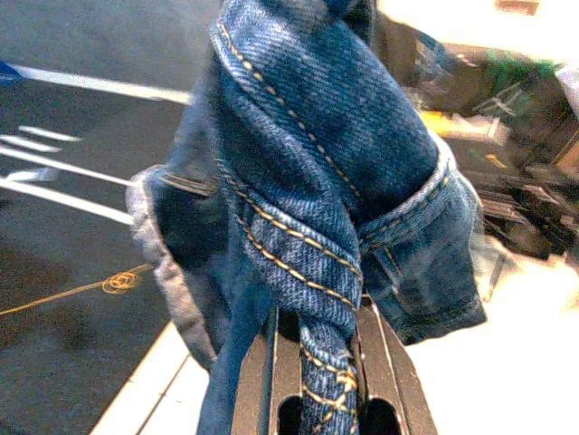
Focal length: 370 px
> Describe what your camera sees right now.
A piece of blue denim with yellow-orange stitching hangs bunched up in the gripper, with a dark surface on the left and a blurry, cluttered background on the right.
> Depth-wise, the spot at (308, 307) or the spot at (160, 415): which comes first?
The spot at (308, 307) is the nearer one.
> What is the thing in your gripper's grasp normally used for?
Wearing as clothing
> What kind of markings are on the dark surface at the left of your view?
White lines
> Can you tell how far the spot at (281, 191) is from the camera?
Its depth is about 7.7 centimetres.
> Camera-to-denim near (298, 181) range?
Maybe 7.6 centimetres.
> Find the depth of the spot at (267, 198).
Approximately 7.8 centimetres.
